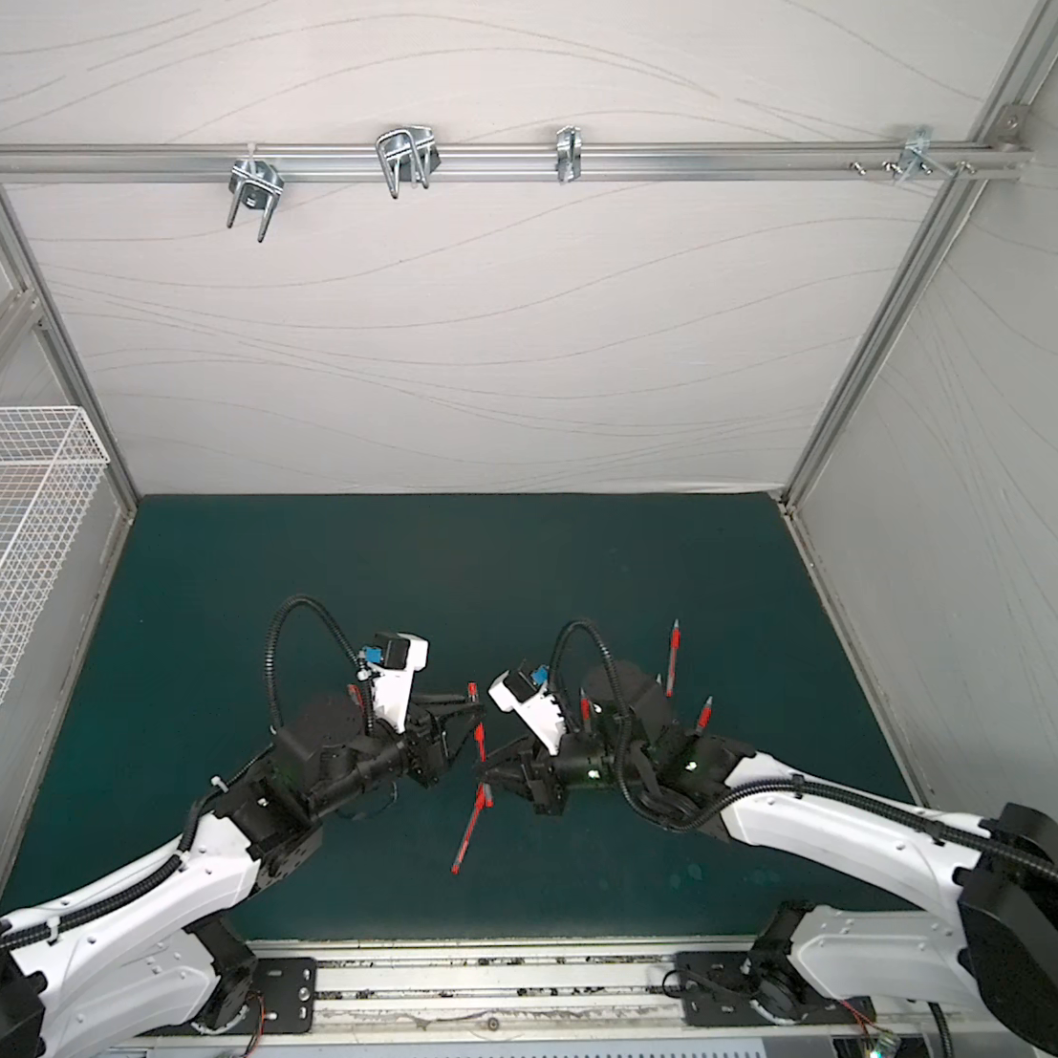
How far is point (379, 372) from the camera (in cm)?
108.2
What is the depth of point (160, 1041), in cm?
72.4
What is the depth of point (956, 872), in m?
0.45
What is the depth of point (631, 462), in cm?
121.8
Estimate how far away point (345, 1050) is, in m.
0.72
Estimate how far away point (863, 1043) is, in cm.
73.6
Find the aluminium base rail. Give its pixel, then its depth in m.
(370, 994), 0.765 m
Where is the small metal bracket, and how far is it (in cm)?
(570, 166), 79.7 cm
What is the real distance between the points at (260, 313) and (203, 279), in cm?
8.6
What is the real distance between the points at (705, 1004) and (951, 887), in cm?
39.9
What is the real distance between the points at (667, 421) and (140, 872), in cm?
100.3
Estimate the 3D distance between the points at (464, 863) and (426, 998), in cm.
14.5
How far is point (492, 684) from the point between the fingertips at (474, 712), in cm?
4.5
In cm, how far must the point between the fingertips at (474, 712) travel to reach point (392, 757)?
12.0
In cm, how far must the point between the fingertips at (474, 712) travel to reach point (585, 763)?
12.9
